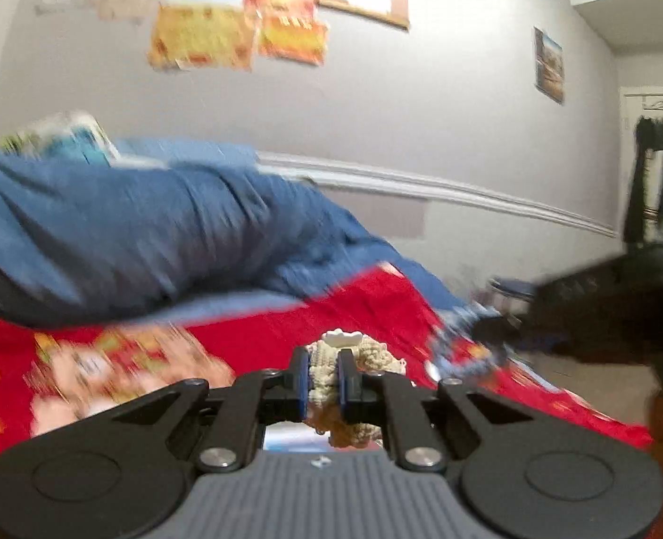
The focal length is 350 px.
Can you see whether the point at (509, 273) or the point at (385, 298) is farther from the camera? Answer in JSON. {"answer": "point at (509, 273)"}
Are the camera and the point at (46, 360) separated by more than 0.5 feet? Answer in JSON. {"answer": true}
which is nearer, the point at (609, 159) or the point at (430, 183)
Answer in JSON. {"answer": "point at (430, 183)"}
Of the point at (421, 157) and the point at (35, 298), which lies nearer to the camera? Answer in JSON. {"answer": "point at (35, 298)"}
I'd like to know the distance between the point at (430, 183) and the point at (421, 157). Answer in feet. Answer in JSON. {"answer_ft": 0.4}
Tell me the distance between the point at (509, 273) and the point at (385, 298). Answer in feet. Answer in JSON. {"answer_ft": 4.2}
